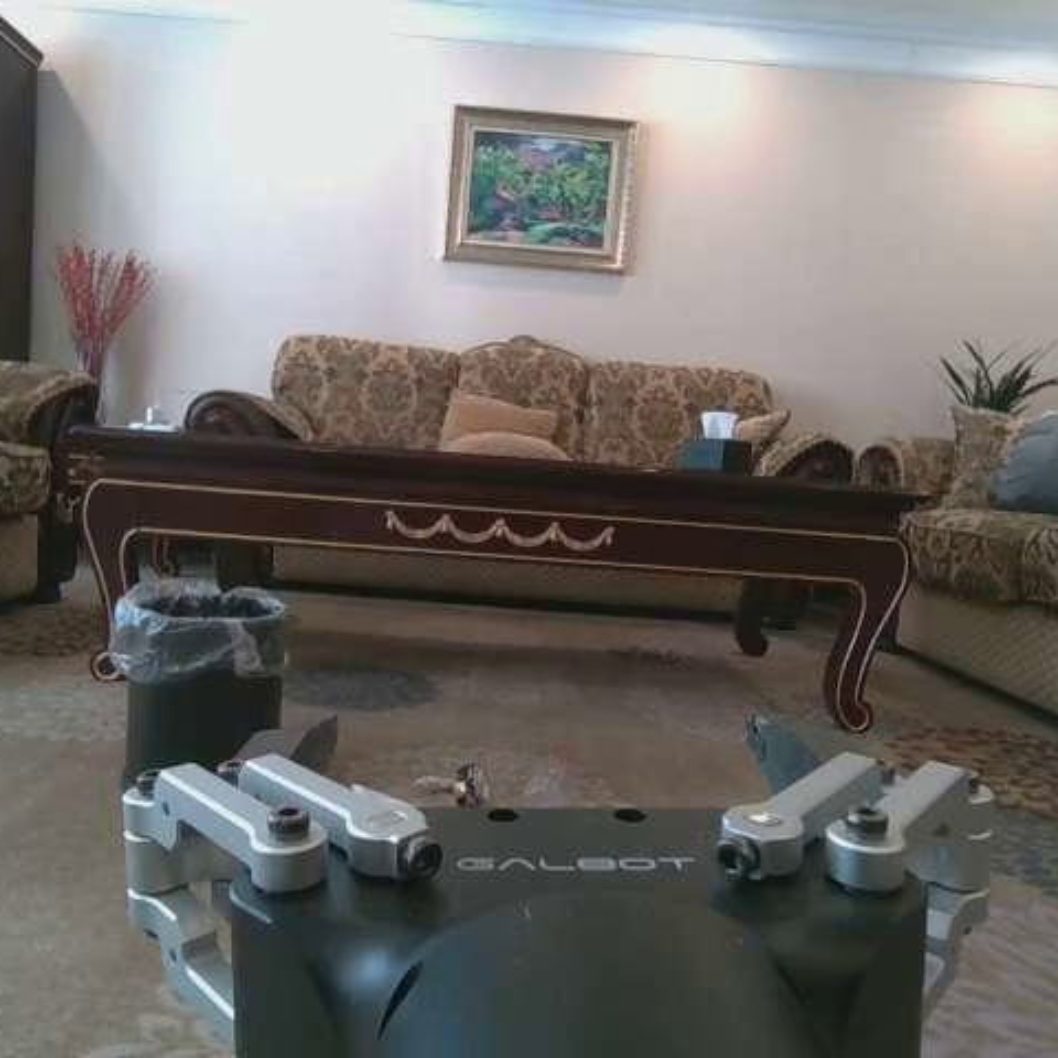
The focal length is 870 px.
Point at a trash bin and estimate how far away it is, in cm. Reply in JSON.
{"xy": [197, 649], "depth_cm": 116.8}
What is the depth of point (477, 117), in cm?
375.4
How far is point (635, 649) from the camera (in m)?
2.479
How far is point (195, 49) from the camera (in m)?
3.731
